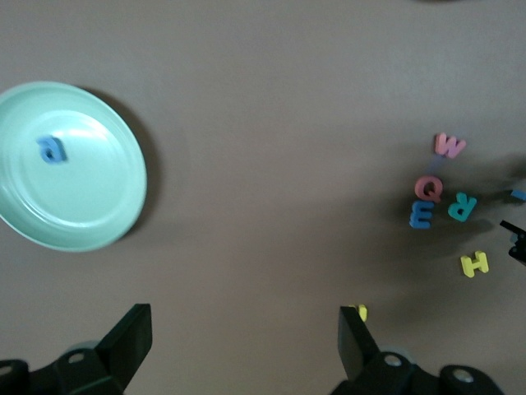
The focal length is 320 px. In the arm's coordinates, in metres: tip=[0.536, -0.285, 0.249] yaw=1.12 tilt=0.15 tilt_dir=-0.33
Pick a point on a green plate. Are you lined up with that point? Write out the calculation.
Green plate: at (74, 169)
Where the gripper would land: (253, 203)
Error right in the image ≈ -0.221 m
Error up in the image ≈ 0.050 m
Image right, in the arm's axes = (cos(yaw), sin(yaw)) = (cos(1.12), sin(1.12)) = (0.436, 0.900)
Image up, in the arm's axes = (-sin(yaw), cos(yaw)) = (-0.900, 0.436)
Move = error right × image right + error up × image up = -0.221 × (0.436, 0.900) + 0.050 × (-0.900, 0.436) = (-0.141, -0.177) m
Target = tip + move = (0.536, -0.285) + (-0.141, -0.177) = (0.395, -0.462) m
Distance to move = √((-0.141)² + (-0.177)²) = 0.226 m
Lined up (within 0.02 m)? 0.226 ≥ 0.02, so no
